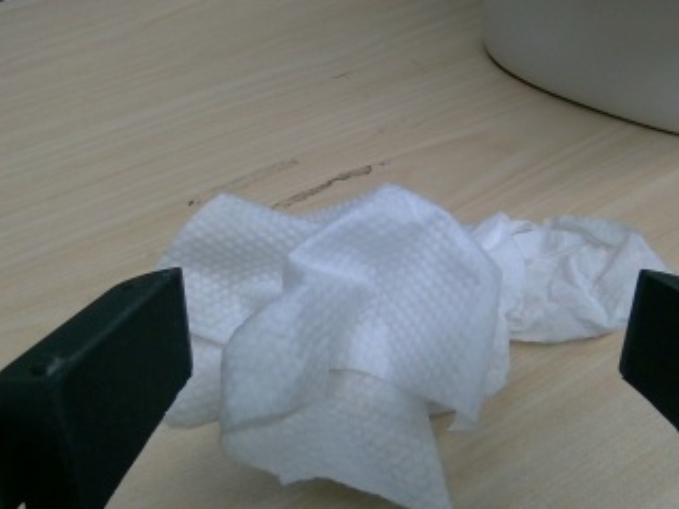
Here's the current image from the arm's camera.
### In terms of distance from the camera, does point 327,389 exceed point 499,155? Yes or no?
no

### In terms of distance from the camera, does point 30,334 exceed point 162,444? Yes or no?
yes

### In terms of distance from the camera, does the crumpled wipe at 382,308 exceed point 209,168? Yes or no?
no

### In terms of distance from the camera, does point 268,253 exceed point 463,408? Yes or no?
yes

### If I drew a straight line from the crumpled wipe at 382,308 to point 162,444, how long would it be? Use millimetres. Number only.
88

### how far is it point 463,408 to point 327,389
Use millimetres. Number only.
44

